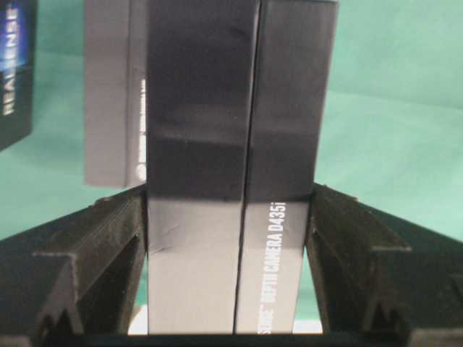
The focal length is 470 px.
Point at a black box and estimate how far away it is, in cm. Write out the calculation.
Pixel: (239, 144)
Endpoints: (147, 167), (315, 167)
Size in the image = 315 - 147 = 168 px
Real size: about 4.9 cm
Distance from the camera = focal length * real size / size in the image = 470 * 4.9 / 168 = 13.7 cm
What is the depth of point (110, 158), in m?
0.35
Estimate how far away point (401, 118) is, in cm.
41.8
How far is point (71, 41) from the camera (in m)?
0.40
